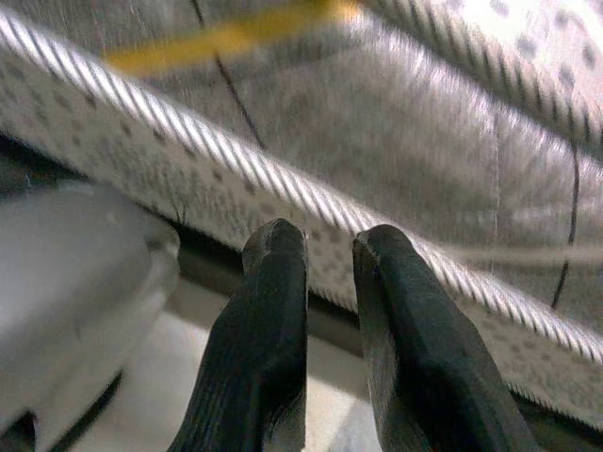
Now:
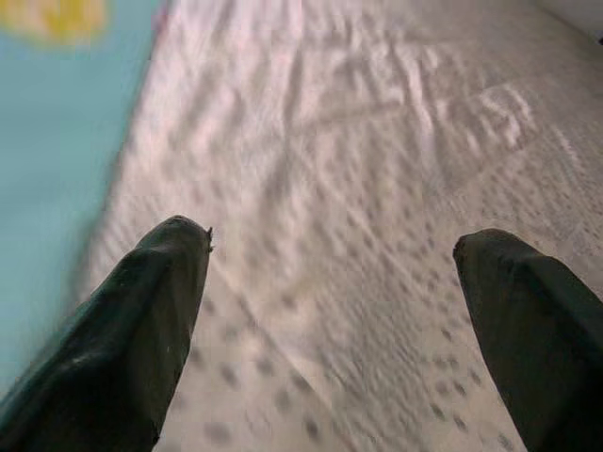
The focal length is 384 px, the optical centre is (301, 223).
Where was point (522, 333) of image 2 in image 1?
on the gripper
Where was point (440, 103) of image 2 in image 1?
out of view
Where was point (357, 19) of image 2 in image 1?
out of view
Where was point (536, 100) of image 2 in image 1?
out of view
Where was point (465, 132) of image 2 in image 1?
out of view
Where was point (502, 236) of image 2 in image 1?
on the gripper
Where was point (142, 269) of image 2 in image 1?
on the gripper
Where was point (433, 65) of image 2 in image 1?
out of view
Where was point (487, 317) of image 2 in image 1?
on the gripper
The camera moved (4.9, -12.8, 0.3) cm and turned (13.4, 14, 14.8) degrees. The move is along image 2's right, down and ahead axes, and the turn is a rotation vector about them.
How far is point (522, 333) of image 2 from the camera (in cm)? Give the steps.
Same point in image 1: it moves with the camera, so can't triangulate
Estimated depth ~ 7.4 cm
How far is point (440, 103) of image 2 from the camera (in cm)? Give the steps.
Same point in image 1: out of view, so can't triangulate
Estimated depth ~ 42.1 cm
